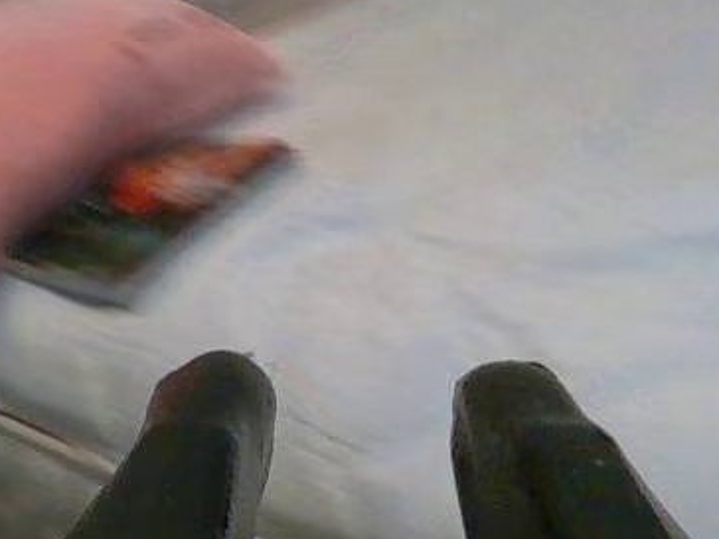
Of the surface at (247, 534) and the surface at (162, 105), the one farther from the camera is the surface at (162, 105).
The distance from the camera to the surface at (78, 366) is forty-seven centimetres.
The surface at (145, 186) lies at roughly sixty-one centimetres from the camera.
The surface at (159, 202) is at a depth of fifty-eight centimetres.
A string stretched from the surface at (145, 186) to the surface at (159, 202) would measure four centimetres.
